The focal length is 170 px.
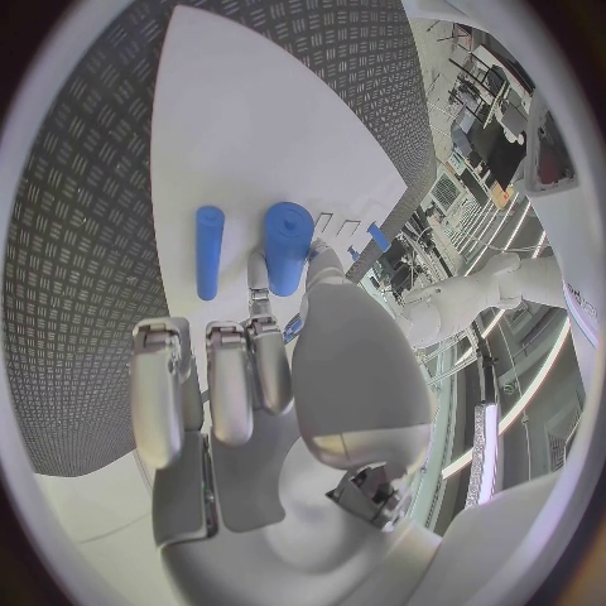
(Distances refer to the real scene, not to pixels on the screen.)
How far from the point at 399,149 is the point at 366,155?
8.4 centimetres

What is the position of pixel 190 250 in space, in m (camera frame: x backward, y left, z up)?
(-0.090, 0.065, 0.025)

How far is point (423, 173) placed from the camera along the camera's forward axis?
0.978 ft

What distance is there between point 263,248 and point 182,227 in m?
0.068

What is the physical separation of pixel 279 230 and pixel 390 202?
0.896 feet

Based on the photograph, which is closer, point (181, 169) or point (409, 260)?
point (181, 169)

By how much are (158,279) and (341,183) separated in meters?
0.160

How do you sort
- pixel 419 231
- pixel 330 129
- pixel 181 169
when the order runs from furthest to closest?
1. pixel 419 231
2. pixel 330 129
3. pixel 181 169

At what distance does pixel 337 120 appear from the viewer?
8.8cm

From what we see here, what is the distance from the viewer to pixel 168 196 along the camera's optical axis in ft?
0.198

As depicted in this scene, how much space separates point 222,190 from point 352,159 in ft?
0.372

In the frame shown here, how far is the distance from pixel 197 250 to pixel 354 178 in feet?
0.492

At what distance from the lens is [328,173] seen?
4.78 inches

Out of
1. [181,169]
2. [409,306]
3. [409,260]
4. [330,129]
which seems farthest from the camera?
[409,260]

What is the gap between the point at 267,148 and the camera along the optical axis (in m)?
0.077

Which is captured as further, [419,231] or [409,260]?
[409,260]

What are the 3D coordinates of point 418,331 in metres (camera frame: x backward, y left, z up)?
(-0.313, -0.263, -0.050)

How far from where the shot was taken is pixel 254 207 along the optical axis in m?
0.101

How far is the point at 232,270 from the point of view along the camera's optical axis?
13.1 cm

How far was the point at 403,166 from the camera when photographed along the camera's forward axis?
20.0 centimetres

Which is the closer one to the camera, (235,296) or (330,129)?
(330,129)

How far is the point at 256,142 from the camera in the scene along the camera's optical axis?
71 mm

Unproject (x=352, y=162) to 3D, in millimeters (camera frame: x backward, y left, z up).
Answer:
(-128, -50, 101)
